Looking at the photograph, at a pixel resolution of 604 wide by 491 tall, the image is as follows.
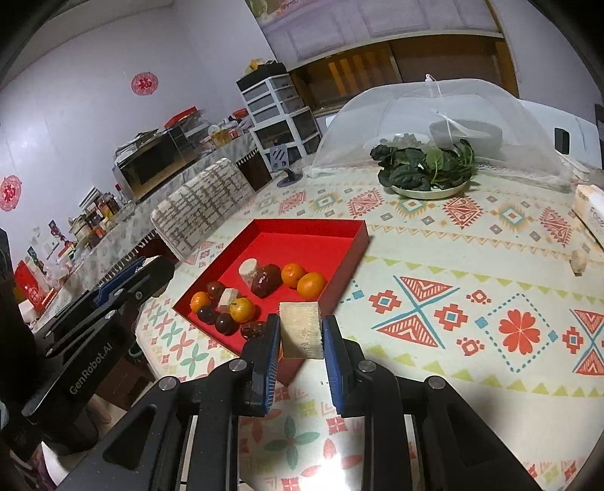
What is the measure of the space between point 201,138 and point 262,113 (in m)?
0.511

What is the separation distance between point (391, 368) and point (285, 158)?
1.898ft

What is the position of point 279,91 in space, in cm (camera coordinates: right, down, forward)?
(-13.2, -114.0, 125.9)

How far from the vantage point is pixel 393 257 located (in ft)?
0.954

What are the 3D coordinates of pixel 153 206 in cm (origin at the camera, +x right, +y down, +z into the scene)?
(-83.9, -31.4, 112.3)

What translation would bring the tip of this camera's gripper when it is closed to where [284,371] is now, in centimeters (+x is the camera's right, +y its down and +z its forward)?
(-1.5, 7.0, 7.5)

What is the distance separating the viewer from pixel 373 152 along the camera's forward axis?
0.420m

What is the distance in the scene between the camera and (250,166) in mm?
1648

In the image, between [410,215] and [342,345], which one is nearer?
[342,345]

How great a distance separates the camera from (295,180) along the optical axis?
645mm

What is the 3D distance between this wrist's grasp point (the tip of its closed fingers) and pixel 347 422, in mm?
120

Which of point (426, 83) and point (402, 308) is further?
point (426, 83)

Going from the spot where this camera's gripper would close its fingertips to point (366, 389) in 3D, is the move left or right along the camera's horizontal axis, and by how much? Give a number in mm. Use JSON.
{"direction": "right", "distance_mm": 21}

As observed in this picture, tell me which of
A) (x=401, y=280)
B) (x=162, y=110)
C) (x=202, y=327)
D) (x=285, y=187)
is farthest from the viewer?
(x=162, y=110)

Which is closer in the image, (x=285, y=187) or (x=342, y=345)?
(x=342, y=345)

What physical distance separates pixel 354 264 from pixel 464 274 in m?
0.145

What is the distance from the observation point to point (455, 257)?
246 mm

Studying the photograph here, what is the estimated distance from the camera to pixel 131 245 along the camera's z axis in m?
1.047

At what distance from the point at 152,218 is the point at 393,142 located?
0.770m

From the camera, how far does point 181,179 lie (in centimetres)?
123.3

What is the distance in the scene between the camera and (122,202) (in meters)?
1.247

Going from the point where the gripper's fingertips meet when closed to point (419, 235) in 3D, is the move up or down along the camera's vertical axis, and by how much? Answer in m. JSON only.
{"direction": "up", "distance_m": 0.072}

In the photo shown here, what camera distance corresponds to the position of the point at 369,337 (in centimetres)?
22.2

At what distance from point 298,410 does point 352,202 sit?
37.2 centimetres

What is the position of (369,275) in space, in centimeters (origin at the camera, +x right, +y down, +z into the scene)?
(8.9, 1.9, 28.6)

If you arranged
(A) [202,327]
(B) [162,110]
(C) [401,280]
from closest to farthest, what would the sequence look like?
(C) [401,280], (A) [202,327], (B) [162,110]

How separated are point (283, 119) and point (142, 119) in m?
1.170
